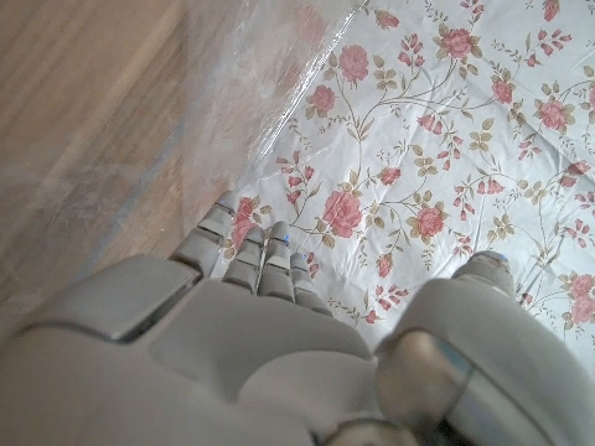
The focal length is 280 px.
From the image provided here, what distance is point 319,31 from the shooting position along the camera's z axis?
0.43 m

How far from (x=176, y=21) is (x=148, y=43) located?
2.5 centimetres

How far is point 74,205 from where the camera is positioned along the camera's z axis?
19.0 centimetres

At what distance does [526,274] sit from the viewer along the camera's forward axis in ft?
1.85

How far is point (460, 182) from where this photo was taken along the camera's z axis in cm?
57.1

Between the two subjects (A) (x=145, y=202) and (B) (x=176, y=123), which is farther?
(A) (x=145, y=202)

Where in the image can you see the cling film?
(277, 100)

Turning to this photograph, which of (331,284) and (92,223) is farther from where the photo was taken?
(331,284)

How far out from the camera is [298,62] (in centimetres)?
43.4

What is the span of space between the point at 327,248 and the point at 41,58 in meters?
0.47

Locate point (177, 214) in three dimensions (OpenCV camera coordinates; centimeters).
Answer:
(-15.0, -0.9, 35.5)

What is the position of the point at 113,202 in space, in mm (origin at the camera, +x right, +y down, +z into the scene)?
(-145, -15, 225)

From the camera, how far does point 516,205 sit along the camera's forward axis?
0.57m

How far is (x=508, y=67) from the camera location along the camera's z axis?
22.03 inches

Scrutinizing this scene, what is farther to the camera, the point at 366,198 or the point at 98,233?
the point at 366,198

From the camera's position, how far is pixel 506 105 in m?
0.56

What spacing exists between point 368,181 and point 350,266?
0.546ft

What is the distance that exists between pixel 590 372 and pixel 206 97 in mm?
892
